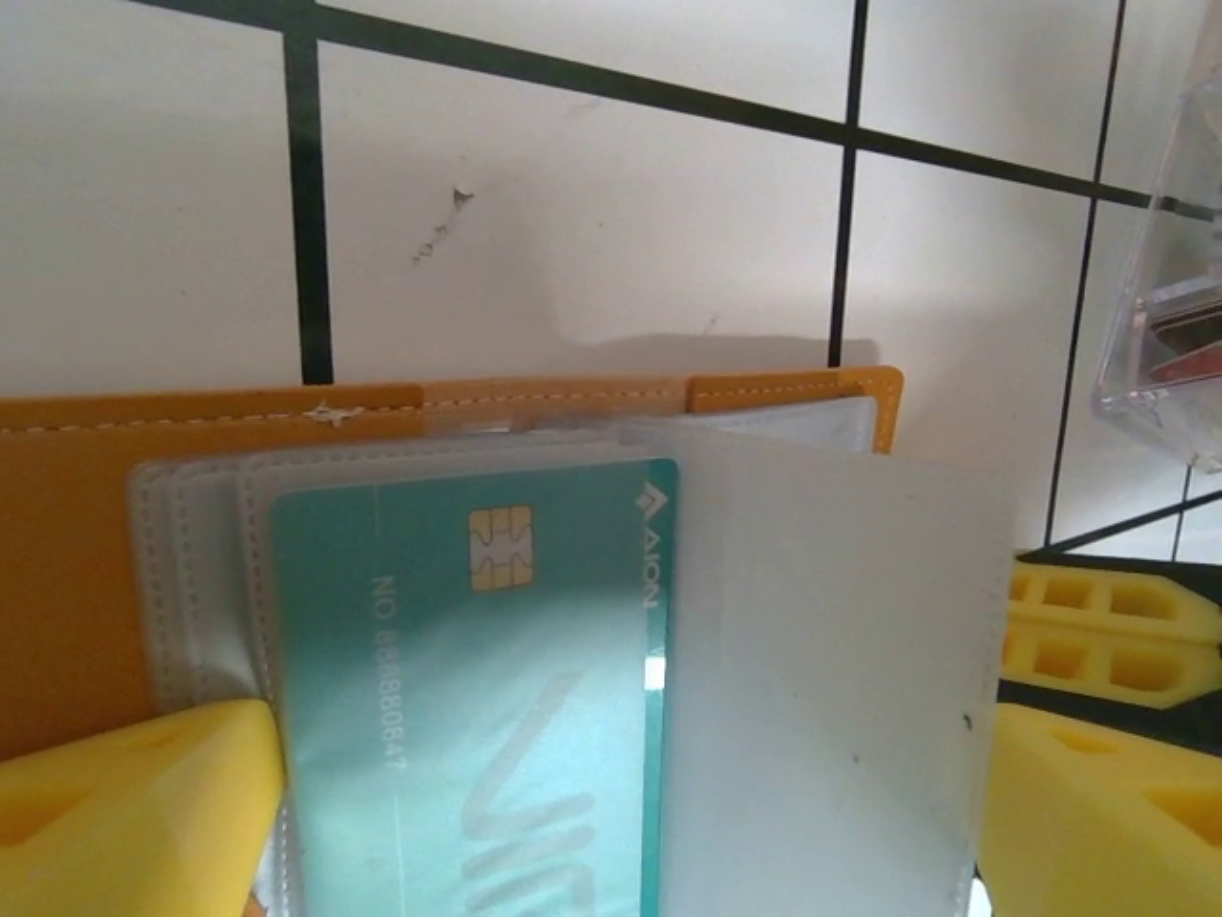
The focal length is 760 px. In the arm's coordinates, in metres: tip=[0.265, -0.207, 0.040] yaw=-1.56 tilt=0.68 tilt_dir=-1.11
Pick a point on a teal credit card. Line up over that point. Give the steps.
Teal credit card: at (478, 688)
Spot straight below the gripper: (558, 693)
Gap right in the picture ≈ -0.012 m
Gap up in the picture ≈ 0.003 m
Picture right, in the arm's axes = (cos(yaw), sin(yaw)) = (cos(-1.56), sin(-1.56)) = (0.011, -1.000)
Picture up, in the arm's axes = (-sin(yaw), cos(yaw)) = (1.000, 0.011)
Move = gap right × picture right + gap up × picture up = -0.012 × (0.011, -1.000) + 0.003 × (1.000, 0.011) = (0.003, 0.012) m
New position = tip + move = (0.265, -0.207) + (0.003, 0.012) = (0.268, -0.195) m
Length of the move = √(0.003² + 0.012²) = 0.012 m
Lined up before moving (within 0.02 m)? 0.012 < 0.02, so yes
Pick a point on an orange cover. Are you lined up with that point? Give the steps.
Orange cover: at (69, 554)
Spot straight below the gripper: (558, 693)
Gap right in the picture ≈ -0.054 m
Gap up in the picture ≈ 0.026 m
Picture right, in the arm's axes = (cos(yaw), sin(yaw)) = (cos(-1.56), sin(-1.56)) = (0.011, -1.000)
Picture up, in the arm's axes = (-sin(yaw), cos(yaw)) = (1.000, 0.011)
Move = gap right × picture right + gap up × picture up = -0.054 × (0.011, -1.000) + 0.026 × (1.000, 0.011) = (0.025, 0.054) m
New position = tip + move = (0.265, -0.207) + (0.025, 0.054) = (0.290, -0.153) m
Length of the move = √(0.025² + 0.054²) = 0.060 m
Lined up (within 0.02 m)? 0.060 ≥ 0.02, so no
